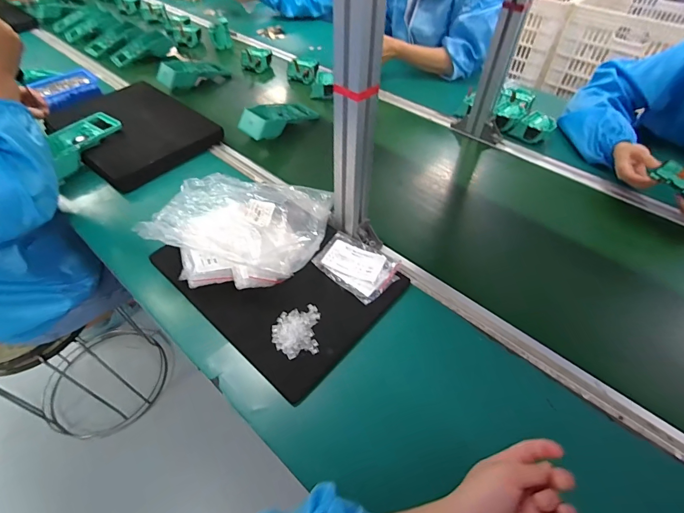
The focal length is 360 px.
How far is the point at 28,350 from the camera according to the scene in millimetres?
809

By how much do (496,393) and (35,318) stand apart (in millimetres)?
877

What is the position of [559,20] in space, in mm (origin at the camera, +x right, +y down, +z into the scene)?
(797, -863, 1320)

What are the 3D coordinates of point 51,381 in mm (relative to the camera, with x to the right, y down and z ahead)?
(-928, 401, 1155)

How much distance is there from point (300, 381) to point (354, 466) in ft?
0.383

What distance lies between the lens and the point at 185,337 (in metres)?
0.513

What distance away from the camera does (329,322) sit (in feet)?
1.682

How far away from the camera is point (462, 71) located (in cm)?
98.9

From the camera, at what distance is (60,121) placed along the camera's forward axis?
0.850m

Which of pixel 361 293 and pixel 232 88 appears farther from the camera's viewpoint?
pixel 232 88

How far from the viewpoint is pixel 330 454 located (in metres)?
0.411

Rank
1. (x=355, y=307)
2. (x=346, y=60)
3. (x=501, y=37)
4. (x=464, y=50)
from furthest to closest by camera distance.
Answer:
(x=464, y=50), (x=501, y=37), (x=355, y=307), (x=346, y=60)

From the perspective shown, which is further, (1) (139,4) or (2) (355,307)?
(1) (139,4)

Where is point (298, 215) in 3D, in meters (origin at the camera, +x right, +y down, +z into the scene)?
(-0.073, -0.069, 0.608)

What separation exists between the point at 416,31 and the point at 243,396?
3.414 ft

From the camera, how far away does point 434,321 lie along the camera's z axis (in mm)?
517

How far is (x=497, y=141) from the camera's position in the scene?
81.3cm

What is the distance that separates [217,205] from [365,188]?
23.9 cm

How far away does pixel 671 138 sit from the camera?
0.785 m

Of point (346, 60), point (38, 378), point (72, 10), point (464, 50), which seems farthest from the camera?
point (72, 10)

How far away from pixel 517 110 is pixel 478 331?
597mm

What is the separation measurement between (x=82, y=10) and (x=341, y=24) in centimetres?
142.5

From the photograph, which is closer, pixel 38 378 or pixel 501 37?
pixel 501 37
